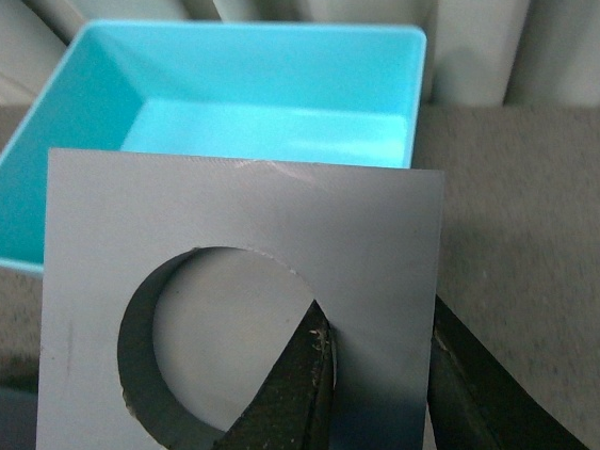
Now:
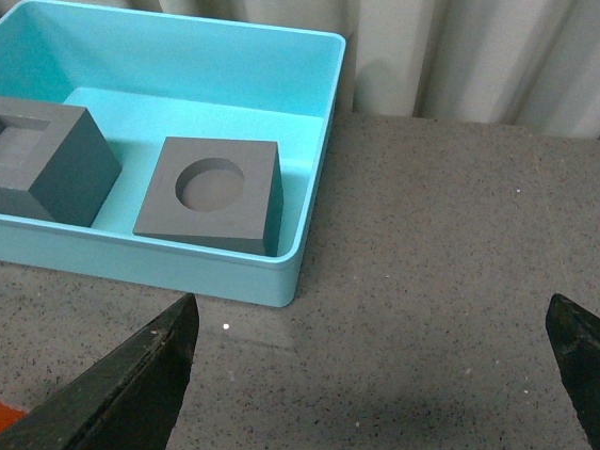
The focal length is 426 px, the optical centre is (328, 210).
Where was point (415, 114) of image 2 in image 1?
[505, 102]
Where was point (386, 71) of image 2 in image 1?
[473, 60]
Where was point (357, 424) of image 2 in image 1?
out of view
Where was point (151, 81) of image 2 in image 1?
[218, 90]
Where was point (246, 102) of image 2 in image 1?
[317, 105]
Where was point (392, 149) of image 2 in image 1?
[482, 149]
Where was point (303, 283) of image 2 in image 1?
hidden
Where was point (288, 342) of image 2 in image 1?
hidden
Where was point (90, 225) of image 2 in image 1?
hidden
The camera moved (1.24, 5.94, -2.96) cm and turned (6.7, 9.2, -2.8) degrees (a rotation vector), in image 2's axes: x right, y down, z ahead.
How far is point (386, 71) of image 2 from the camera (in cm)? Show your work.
Match in image 1: (473, 60)
Lens distortion: small
With the camera's turn undone = (473, 60) rotated by (-6.7, -9.2, 2.8) degrees = (402, 124)
Disparity in y = 124 - 71 = 53 px
Pixels from centre = 124 - 210 = -86 px
Depth = (focal length * move down - pixels from centre * move ahead) / disparity = (426 * 5.94 - (-86) * (-2.96)) / 53 = (2530.44 - 254.56) / 53 = 2275.88 / 53 = 42.9 cm
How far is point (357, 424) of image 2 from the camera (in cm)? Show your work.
Match in image 1: out of view, so can't triangulate
Depth ≈ 29.4 cm
